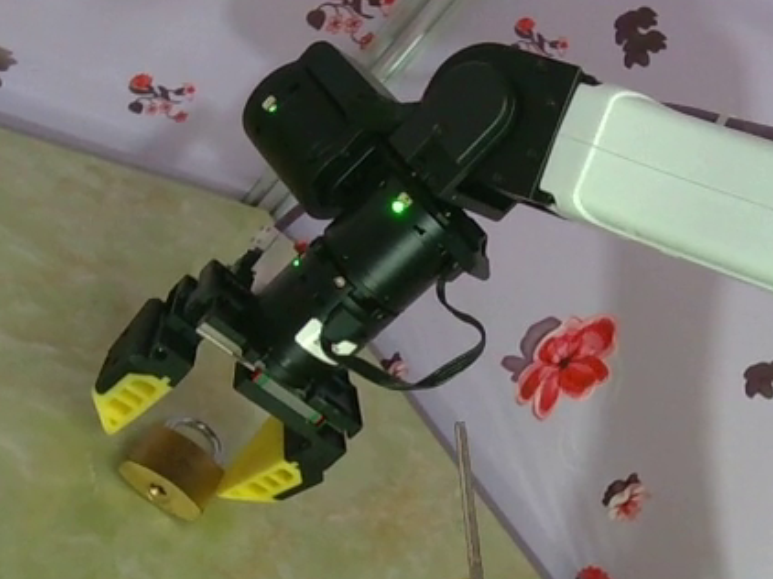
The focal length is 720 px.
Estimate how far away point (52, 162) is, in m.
0.533
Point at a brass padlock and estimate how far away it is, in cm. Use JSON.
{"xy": [171, 468], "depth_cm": 37.7}
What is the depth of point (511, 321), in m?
0.714
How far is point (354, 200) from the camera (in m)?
0.341
